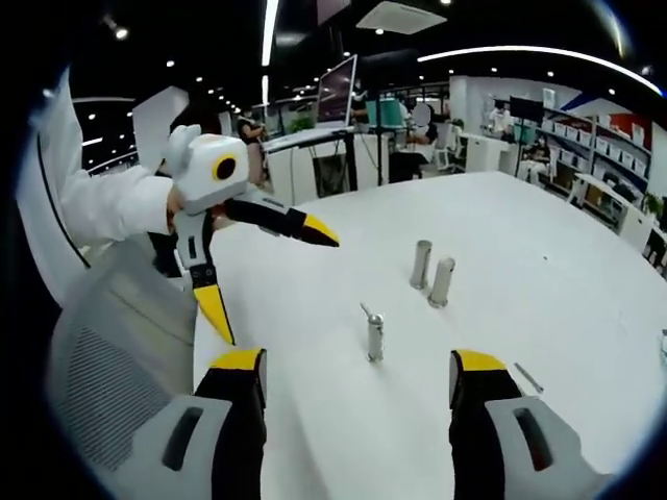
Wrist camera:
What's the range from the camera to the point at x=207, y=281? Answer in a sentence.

That's 14.8 cm.

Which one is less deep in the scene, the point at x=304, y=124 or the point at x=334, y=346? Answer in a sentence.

The point at x=334, y=346 is the nearer one.

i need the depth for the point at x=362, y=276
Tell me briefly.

About 31.5 cm from the camera.

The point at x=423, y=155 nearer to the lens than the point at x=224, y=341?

no

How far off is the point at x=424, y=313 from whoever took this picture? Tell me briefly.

About 25.0 cm.

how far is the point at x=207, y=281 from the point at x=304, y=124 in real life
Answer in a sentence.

It's about 349.9 cm.

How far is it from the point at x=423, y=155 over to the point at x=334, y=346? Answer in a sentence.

The distance is about 237.1 cm.

